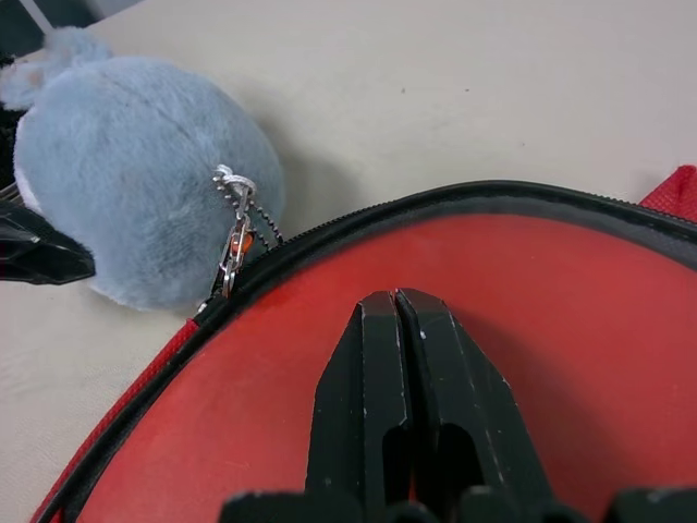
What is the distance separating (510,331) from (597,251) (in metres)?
0.032

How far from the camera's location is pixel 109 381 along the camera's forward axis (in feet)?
0.471

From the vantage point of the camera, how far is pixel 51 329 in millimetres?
166

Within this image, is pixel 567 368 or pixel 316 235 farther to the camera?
pixel 316 235

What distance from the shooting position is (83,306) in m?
0.169

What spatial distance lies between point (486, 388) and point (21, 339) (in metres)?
0.180

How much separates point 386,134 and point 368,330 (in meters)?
0.136

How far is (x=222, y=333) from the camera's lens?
0.392 ft

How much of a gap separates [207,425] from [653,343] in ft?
0.341

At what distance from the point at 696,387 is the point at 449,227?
0.064 m

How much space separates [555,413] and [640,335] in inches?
1.08

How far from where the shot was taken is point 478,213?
0.125m

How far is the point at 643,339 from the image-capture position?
0.303 feet

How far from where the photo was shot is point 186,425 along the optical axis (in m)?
0.107

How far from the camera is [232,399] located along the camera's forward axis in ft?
0.354

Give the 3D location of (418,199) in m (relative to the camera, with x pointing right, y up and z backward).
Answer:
(0.022, 0.018, -0.128)

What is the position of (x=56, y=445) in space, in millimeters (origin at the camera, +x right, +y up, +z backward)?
(-92, -59, -136)

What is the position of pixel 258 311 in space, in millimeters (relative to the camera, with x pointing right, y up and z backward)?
(-23, -14, -120)

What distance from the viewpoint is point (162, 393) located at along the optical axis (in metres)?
0.115

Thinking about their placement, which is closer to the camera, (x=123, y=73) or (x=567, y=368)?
(x=567, y=368)
